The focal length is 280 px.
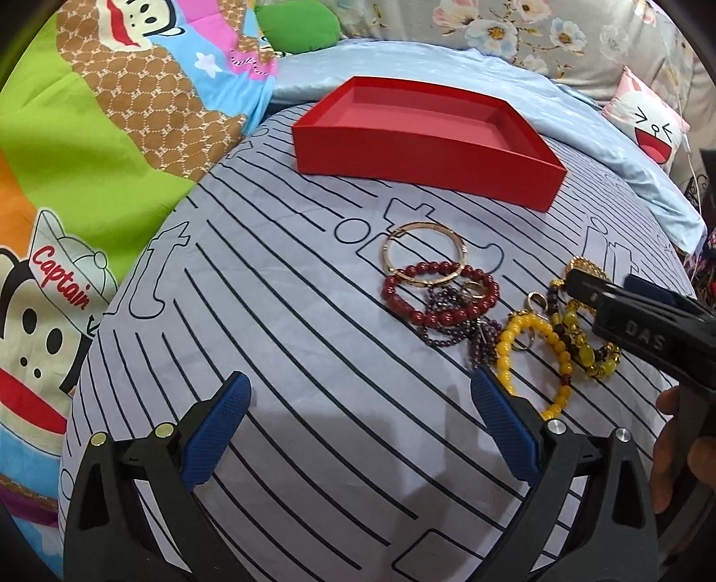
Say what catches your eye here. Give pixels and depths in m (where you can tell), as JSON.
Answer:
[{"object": "empty red box", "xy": [426, 153], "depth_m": 0.197}, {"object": "dark red bead bracelet", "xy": [402, 306]}, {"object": "thin gold bangle", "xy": [387, 251]}, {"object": "yellow bead bracelet", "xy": [504, 344]}, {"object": "monkey-print blanket", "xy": [89, 155]}]

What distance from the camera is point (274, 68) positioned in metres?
0.391

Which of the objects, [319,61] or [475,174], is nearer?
[475,174]

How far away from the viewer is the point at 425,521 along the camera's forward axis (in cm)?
8.9

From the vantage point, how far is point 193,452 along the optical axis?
2.34 inches

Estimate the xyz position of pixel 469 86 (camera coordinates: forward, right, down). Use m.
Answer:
(0.378, 0.207, -0.381)

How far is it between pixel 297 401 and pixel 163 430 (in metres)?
0.071

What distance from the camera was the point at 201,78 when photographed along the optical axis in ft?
0.882

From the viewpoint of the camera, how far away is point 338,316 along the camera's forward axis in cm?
15.1

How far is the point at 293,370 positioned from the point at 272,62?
606 millimetres

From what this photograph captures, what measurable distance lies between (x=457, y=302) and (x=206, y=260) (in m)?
0.169

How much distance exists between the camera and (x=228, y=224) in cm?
19.6

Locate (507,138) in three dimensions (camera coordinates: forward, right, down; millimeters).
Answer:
(285, 199, -202)

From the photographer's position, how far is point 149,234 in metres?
0.222

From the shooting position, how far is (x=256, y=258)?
17.5 centimetres

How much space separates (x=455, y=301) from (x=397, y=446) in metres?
0.085

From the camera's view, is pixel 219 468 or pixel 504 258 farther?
pixel 504 258

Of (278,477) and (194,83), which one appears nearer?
(278,477)
